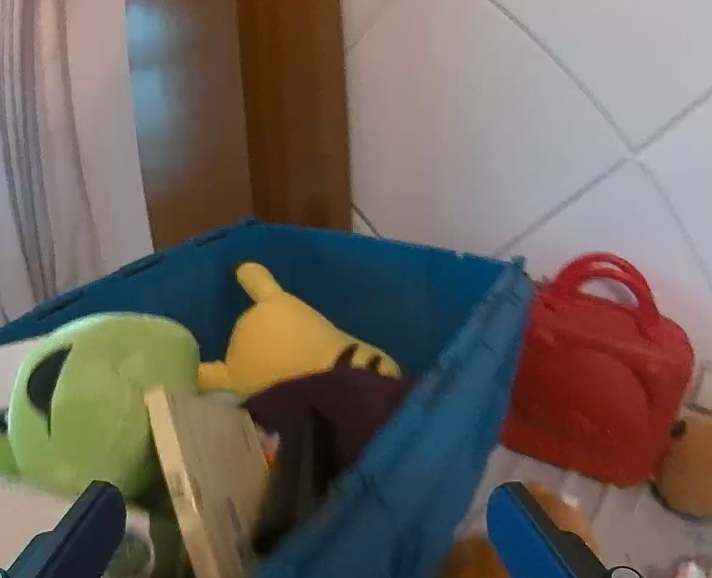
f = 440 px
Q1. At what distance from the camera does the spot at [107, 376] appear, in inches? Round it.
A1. around 7 in

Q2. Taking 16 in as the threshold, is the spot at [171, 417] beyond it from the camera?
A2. no

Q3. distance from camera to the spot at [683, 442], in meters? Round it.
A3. around 0.45 m

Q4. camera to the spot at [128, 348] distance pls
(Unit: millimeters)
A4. around 200 mm

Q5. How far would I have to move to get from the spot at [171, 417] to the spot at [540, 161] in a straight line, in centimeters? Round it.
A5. around 57 cm

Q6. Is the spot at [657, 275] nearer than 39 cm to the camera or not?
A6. no

